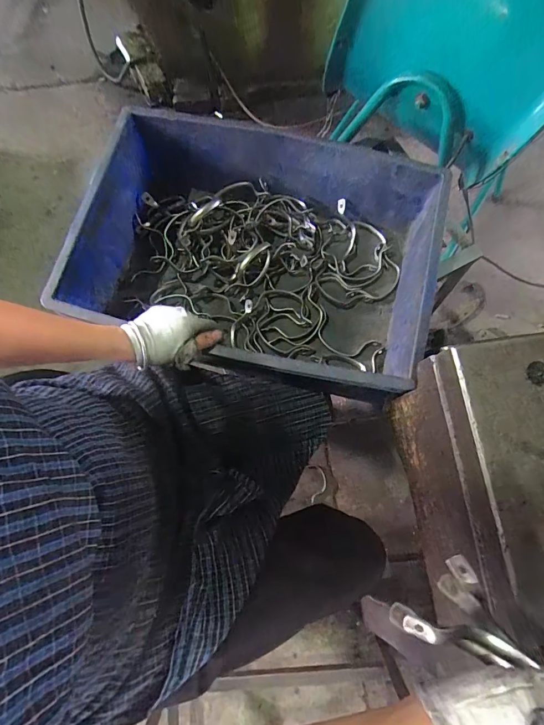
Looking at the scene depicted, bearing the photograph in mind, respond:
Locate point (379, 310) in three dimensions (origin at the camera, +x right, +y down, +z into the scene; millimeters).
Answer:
(189, -91, 672)

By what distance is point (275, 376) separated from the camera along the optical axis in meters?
0.569

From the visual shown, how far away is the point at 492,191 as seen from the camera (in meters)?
1.210

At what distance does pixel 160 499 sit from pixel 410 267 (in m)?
0.504

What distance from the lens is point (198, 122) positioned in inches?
22.39

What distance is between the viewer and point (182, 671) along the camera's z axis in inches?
15.21

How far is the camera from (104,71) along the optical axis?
1191mm

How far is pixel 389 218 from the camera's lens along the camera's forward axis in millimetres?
669

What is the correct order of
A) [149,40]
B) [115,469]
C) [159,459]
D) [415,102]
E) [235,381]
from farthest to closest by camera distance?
1. [149,40]
2. [415,102]
3. [235,381]
4. [159,459]
5. [115,469]

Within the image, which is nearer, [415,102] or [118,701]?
[118,701]

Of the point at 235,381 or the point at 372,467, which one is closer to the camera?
the point at 235,381

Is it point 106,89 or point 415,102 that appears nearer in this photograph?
point 415,102

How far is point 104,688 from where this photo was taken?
35.3 cm

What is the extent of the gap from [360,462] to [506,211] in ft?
3.062

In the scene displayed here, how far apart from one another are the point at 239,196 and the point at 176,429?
0.428 m

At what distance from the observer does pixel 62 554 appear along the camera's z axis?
22.7 centimetres

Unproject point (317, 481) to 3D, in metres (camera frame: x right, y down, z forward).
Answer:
(0.127, 0.335, 1.075)

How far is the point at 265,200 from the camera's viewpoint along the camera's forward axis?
2.168ft

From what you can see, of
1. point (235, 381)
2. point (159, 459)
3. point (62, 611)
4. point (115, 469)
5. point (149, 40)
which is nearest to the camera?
point (62, 611)

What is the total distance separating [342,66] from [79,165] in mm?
841

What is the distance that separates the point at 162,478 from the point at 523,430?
1.206ft

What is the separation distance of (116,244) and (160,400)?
32.6 centimetres

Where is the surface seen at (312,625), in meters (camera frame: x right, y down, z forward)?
(0.106, 0.693, 1.007)
